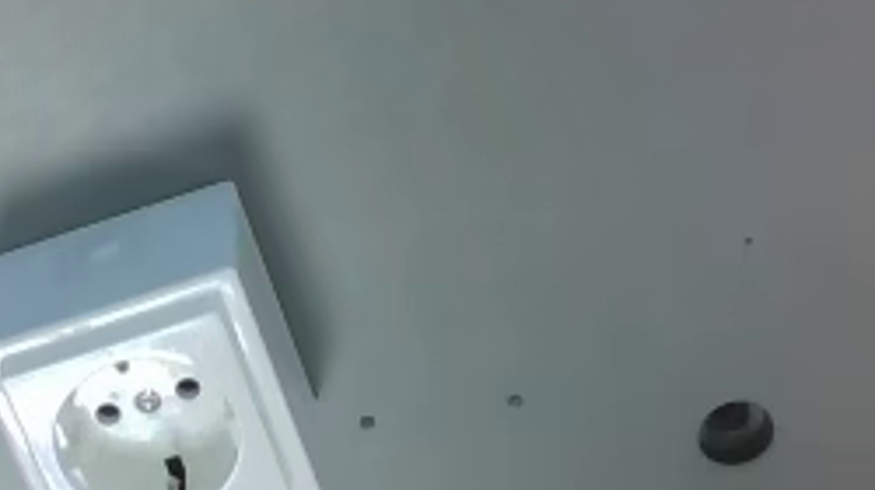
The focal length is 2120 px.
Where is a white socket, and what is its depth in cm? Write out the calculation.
Pixel: (127, 337)
Opposite edges: (5, 427), (288, 335)
Apparent span = √((288 - 5)² + (427 - 335)²) = 298 px
True span ≈ 6.5 cm
Distance = focal length · true span / apparent span = 2120 · 6.5 / 298 = 46.2 cm
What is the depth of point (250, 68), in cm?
46.8
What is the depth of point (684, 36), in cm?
46.6
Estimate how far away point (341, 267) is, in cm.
49.2
